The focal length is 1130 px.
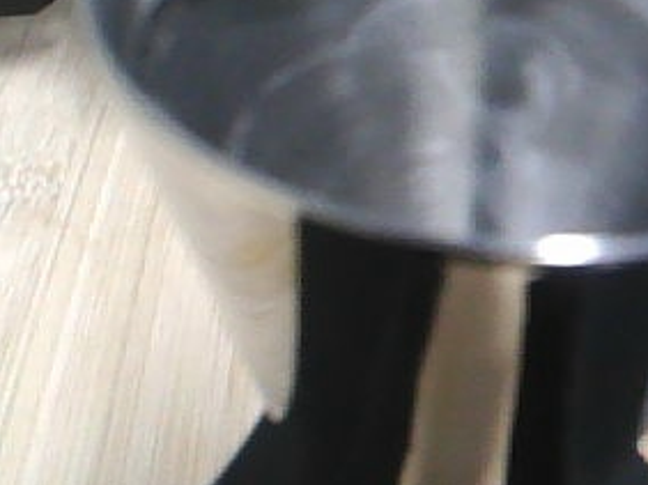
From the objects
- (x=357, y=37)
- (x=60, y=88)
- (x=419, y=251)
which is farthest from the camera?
(x=60, y=88)

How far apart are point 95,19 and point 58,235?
0.160 m

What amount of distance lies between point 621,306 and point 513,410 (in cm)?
1.0

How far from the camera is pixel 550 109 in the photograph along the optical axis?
10.3cm

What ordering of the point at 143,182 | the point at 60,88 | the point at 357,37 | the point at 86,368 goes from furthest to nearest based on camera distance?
the point at 60,88 > the point at 143,182 > the point at 86,368 > the point at 357,37

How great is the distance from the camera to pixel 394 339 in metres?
0.063

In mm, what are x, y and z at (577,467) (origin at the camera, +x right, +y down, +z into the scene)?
(17, 15, 75)

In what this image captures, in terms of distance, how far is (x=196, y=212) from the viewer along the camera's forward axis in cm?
6.8

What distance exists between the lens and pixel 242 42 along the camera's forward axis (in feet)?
0.321

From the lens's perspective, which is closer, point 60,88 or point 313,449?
point 313,449

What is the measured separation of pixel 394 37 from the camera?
0.103 metres

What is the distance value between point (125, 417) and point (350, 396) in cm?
13.8

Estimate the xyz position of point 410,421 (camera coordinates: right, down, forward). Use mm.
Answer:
(5, 11, 69)

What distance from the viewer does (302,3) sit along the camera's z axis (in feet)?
0.329

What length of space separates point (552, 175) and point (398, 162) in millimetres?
14

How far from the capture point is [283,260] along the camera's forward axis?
0.063 m

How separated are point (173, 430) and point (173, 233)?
47mm

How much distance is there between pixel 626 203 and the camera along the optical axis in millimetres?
99

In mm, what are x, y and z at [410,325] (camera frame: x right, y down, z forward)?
(5, 4, 62)

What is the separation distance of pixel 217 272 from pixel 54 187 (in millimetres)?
177

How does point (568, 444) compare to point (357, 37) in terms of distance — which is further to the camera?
point (357, 37)

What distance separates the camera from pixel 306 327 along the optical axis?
0.068 m

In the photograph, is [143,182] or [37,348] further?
[143,182]
